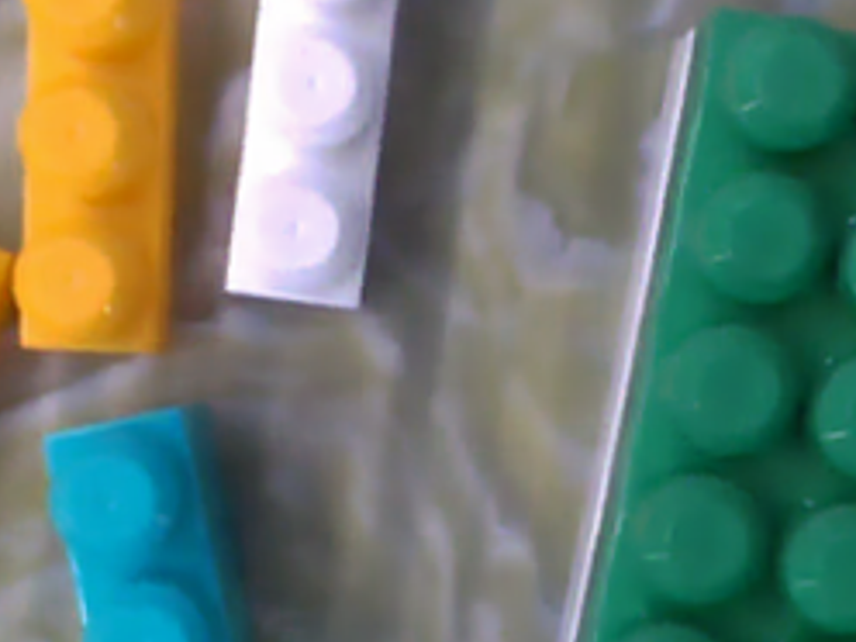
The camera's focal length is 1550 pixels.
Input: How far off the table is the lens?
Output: 0.380m
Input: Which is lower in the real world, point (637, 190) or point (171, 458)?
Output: Point (637, 190)
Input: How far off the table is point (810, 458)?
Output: 0.056m
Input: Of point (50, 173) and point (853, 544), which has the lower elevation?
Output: Point (50, 173)
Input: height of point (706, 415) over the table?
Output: 0.063m
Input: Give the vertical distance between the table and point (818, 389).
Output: 0.057m
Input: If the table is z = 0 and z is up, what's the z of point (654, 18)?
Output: 0.000m
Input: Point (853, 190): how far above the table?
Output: 0.057m
